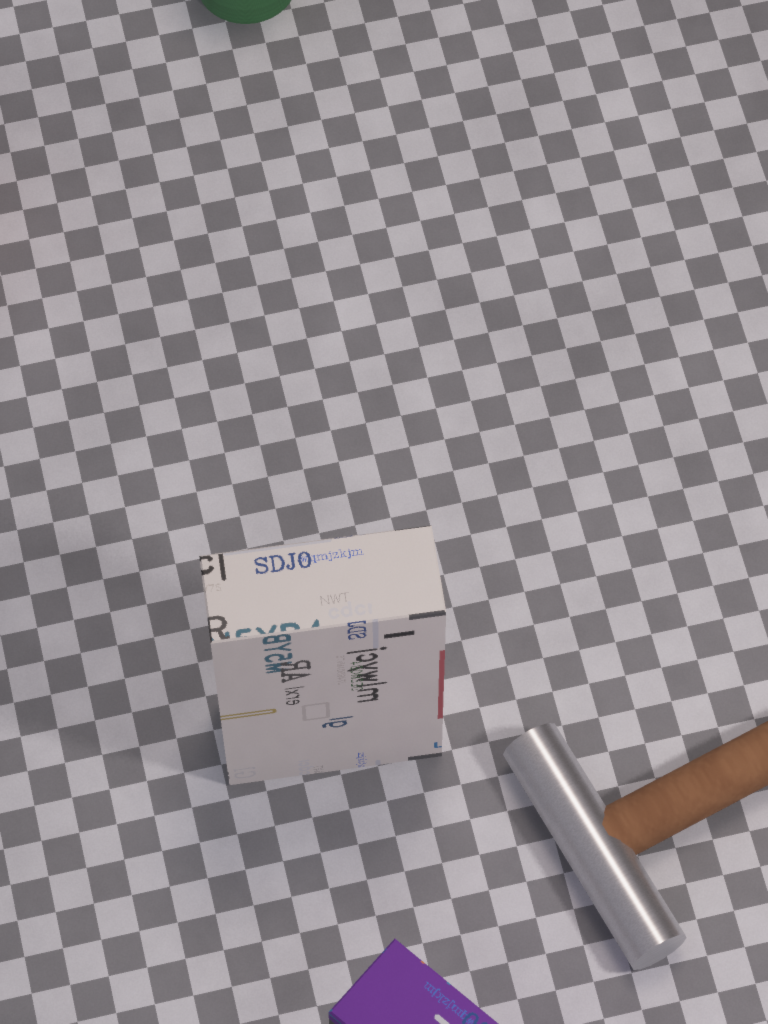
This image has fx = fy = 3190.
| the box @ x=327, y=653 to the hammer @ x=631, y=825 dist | 0.17 m |
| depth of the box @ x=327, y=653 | 1.29 m |
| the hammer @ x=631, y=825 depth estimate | 1.36 m |
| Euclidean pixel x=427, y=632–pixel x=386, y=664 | 0.03 m |
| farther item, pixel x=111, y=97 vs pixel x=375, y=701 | Pixel x=111, y=97 |
